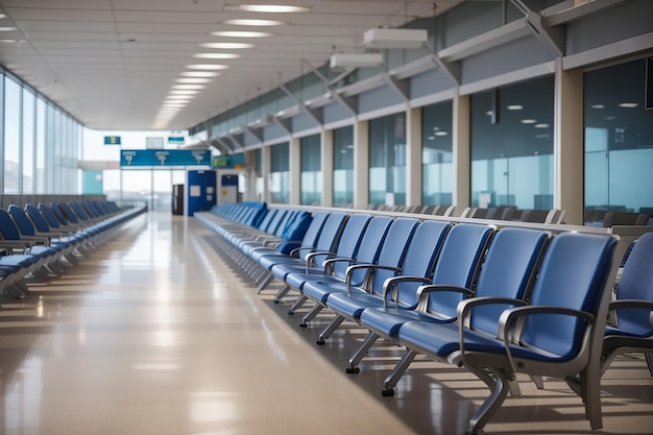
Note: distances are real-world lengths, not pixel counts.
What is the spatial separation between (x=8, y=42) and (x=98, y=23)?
9.47ft

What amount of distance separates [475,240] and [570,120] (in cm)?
631

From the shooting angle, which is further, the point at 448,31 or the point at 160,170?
the point at 160,170

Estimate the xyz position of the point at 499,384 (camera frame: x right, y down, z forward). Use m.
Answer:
(0.69, 0.67, 3.37)

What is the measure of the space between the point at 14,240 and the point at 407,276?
20.1ft

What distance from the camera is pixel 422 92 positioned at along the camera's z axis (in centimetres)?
1438

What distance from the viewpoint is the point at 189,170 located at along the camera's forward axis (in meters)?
34.3

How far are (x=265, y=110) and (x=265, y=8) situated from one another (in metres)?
12.3

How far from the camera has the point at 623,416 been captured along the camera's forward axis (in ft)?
12.3

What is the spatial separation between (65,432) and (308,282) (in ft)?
8.45

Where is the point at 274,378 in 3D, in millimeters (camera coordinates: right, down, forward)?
(-279, 867, 4523)

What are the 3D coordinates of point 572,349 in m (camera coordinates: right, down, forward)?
(0.96, 0.52, 3.26)

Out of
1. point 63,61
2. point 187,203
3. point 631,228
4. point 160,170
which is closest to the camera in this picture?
point 631,228

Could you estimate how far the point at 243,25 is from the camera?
13.7 m

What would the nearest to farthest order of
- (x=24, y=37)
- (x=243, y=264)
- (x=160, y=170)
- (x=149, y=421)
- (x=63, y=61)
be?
(x=149, y=421), (x=243, y=264), (x=24, y=37), (x=63, y=61), (x=160, y=170)

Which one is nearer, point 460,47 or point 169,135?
point 460,47

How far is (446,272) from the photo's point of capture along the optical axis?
14.6ft

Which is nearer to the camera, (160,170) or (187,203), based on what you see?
(187,203)

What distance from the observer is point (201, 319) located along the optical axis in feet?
21.7

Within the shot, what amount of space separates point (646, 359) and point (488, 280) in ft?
3.99

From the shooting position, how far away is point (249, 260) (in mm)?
11047

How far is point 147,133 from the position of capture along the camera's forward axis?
4069 centimetres

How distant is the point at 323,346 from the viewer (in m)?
5.46
